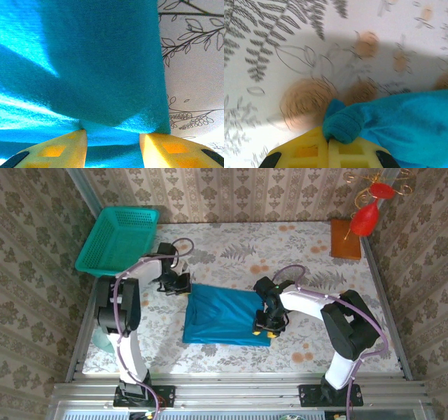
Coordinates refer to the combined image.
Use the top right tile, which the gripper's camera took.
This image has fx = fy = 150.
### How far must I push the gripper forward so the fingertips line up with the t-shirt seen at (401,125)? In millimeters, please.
20 millimeters

